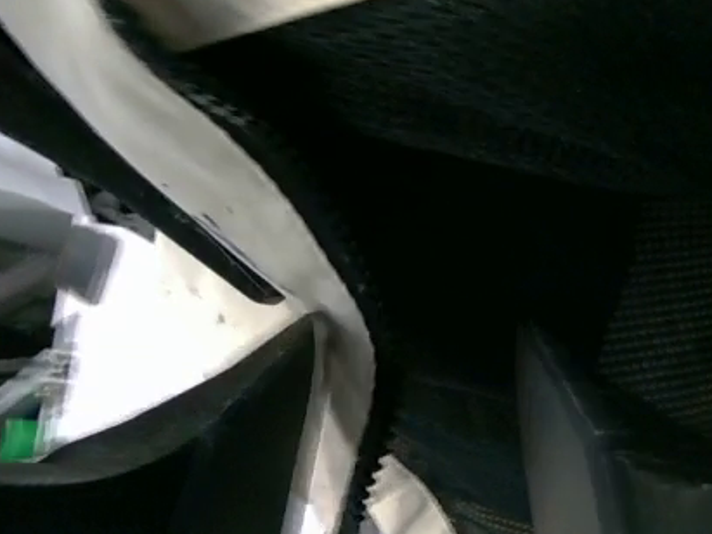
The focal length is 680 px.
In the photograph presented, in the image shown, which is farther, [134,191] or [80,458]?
[134,191]

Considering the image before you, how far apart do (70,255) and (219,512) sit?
86.1 centimetres

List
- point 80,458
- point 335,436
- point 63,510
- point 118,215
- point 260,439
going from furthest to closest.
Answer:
1. point 118,215
2. point 335,436
3. point 260,439
4. point 80,458
5. point 63,510

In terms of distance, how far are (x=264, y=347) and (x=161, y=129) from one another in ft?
0.137

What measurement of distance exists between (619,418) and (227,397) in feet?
0.175

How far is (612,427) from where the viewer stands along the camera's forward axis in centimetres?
8.2

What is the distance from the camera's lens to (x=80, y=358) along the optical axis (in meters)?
0.794

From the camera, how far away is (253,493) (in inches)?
3.83

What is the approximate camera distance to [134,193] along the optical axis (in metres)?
0.140

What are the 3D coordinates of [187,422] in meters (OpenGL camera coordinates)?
(-0.021, -0.020, -0.090)

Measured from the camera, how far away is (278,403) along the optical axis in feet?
0.356

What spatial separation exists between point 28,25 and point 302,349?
7.1 centimetres

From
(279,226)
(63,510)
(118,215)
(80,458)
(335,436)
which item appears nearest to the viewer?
(63,510)

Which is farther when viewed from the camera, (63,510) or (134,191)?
(134,191)

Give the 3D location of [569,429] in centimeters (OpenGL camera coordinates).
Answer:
(2.8, -2.1, -8.6)

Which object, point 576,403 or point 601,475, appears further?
point 576,403

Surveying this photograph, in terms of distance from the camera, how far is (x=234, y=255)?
0.145 metres

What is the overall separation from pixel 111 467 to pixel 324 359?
7.5cm

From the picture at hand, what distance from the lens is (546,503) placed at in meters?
0.105

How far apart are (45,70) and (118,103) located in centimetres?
1.5

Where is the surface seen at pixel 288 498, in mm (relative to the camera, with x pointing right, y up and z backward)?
(-11, -38, -116)

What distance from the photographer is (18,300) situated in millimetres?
2747

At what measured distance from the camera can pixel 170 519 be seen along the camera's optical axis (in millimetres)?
70
